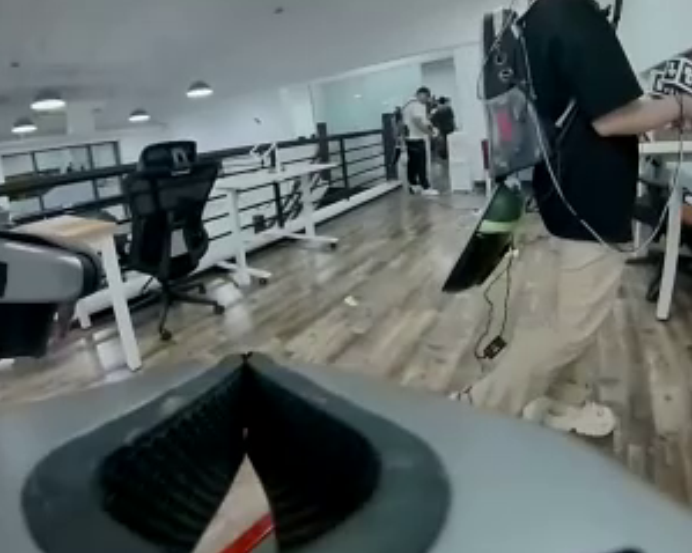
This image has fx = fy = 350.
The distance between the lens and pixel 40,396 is 1.27 m.
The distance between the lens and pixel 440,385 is 1.53 m.
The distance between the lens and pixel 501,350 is 1.70 m.
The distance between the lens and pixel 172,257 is 1.72 m.
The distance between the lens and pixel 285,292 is 2.44 m.
